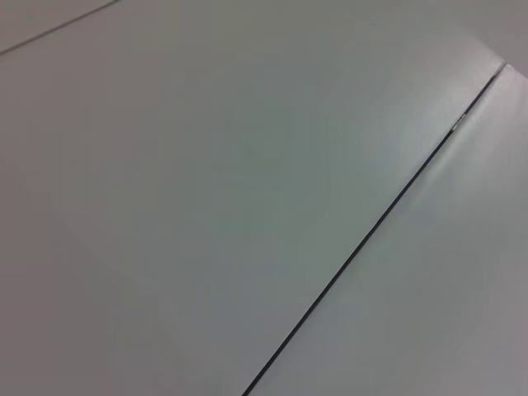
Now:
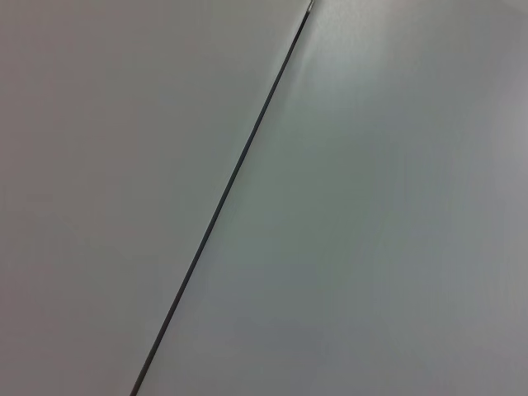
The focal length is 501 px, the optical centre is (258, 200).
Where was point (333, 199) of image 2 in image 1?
[436, 312]
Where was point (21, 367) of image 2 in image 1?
[132, 374]
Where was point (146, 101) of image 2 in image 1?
[291, 171]
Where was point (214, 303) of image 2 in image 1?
[303, 374]
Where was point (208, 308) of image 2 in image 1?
[296, 377]
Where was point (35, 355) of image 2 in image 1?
[146, 367]
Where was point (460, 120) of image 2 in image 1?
out of view
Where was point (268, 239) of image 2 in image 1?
[365, 330]
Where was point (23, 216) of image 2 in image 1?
[169, 242]
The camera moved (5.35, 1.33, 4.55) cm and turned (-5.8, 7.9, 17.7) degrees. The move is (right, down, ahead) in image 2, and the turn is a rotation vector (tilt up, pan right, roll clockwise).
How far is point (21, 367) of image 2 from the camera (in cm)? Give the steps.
Same point in image 1: (132, 374)
Lens distortion: small
Corrected for the turn = (132, 374) rotated by (5.8, -7.9, -17.7) degrees = (115, 365)
Disparity in x = 115 − 21 = 94 px
Pixels from centre = 115 − 258 = -143 px
Depth = (focal length × move right − pixels from centre × move ahead) ÷ disparity = (501 × 5.35 − (-143) × 4.55) ÷ 94 = (2680.35 − (-650.65)) ÷ 94 = 3331 ÷ 94 = 35.4 cm
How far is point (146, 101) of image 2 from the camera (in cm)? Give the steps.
Same point in image 1: (291, 171)
Lens distortion: small
Corrected for the turn = (291, 171) rotated by (5.8, -7.9, -17.7) degrees = (204, 122)
Disparity in x = 204 − 146 = 58 px
Pixels from centre = 204 − 258 = -54 px
Depth = (focal length × move right − pixels from centre × move ahead) ÷ disparity = (501 × 5.35 − (-54) × 4.55) ÷ 58 = (2680.35 − (-245.7)) ÷ 58 = 2926.05 ÷ 58 = 50.4 cm
